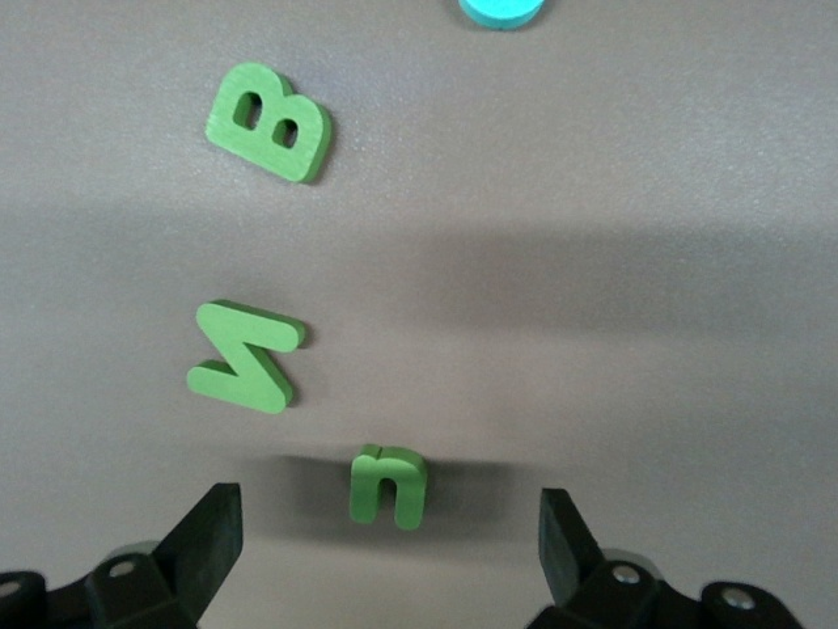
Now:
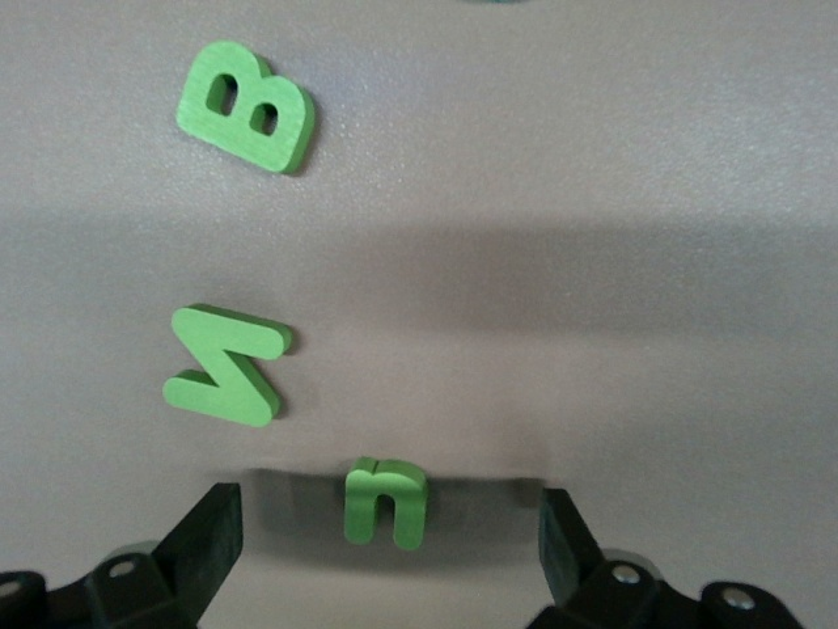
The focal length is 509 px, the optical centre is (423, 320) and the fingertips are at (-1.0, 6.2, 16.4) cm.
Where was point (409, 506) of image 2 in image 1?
[410, 490]
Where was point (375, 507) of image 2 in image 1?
[378, 490]
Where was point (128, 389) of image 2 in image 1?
[154, 377]
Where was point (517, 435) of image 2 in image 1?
[510, 426]
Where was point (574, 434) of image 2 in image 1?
[563, 426]
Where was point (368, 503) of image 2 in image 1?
[372, 486]
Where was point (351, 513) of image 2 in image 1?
[356, 494]
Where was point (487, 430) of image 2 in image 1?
[483, 421]
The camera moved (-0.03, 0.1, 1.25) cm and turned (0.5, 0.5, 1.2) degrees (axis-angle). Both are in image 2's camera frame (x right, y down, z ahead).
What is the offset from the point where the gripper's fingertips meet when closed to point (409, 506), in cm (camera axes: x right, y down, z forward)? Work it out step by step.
In image 1: (410, 490)
Lens distortion: small
Without the rotation = (410, 490) rotated by (-0.5, -0.5, -1.2) degrees = (409, 495)
Shift in y = 495 − 506 = -11 px
Pixels from centre = 495 − 320 = 175 px
Depth = (focal length × move down − pixels from centre × move ahead) / shift = (509 × 0.1 − 175 × 1.25) / (-11) = (50.9 − 218.75) / (-11) = -167.85 / (-11) = 15.3 cm
Right of the camera = (x − centre x) × depth / focal length = (409 − 423) × 15.3 / 509 = -0.4 cm
Down from the camera = (y − centre y) × depth / focal length = (506 − 320) × 15.3 / 509 = 5.6 cm
From the fingertips = (right, down, depth) − fingertips = (-0.4, 5.6, 15.3) − (-1.0, 6.2, 16.4) = (0.6, -0.6, -1.1) cm
If I closed now, would that point be between the fingertips? yes
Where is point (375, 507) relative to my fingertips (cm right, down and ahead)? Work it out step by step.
In image 1: (378, 490)
Lens distortion: small
Without the rotation = (378, 490) rotated by (-0.5, -0.5, -1.2) degrees = (377, 496)
Shift in y = 496 − 507 = -11 px
Pixels from centre = 496 − 320 = 176 px
Depth = (focal length × move down − pixels from centre × move ahead) / shift = (509 × 0.1 − 176 × 1.25) / (-11) = (50.9 − 220) / (-11) = -169.1 / (-11) = 15.4 cm
Right of the camera = (x − centre x) × depth / focal length = (375 − 423) × 15.4 / 509 = -1.5 cm
Down from the camera = (y − centre y) × depth / focal length = (507 − 320) × 15.4 / 509 = 5.7 cm
From the fingertips = (right, down, depth) − fingertips = (-1.5, 5.7, 15.4) − (-1.0, 6.2, 16.4) = (-0.5, -0.5, -1.0) cm
If I closed now, would that point be between the fingertips? yes
